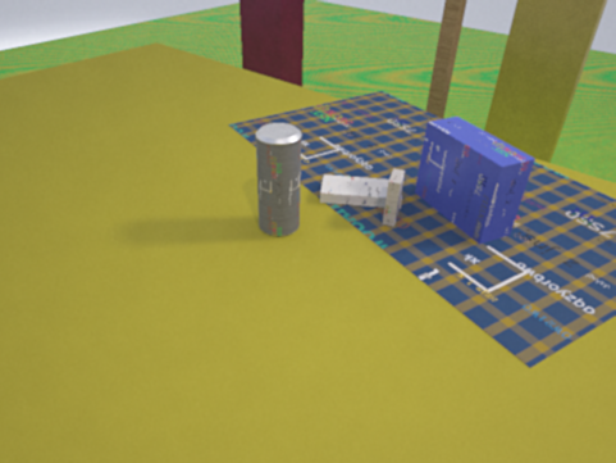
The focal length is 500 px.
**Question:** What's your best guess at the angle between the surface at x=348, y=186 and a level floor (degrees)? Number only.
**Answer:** 0

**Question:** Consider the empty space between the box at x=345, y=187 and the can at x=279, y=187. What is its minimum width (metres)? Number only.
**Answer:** 0.055

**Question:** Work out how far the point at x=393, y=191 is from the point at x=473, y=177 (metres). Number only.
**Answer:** 0.095

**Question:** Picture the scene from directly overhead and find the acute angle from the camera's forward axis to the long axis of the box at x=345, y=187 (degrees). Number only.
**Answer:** 85

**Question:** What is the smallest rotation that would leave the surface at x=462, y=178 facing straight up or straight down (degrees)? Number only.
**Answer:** 90

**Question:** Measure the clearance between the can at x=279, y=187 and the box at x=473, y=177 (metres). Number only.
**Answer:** 0.187

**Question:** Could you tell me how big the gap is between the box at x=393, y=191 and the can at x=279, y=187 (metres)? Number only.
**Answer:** 0.109

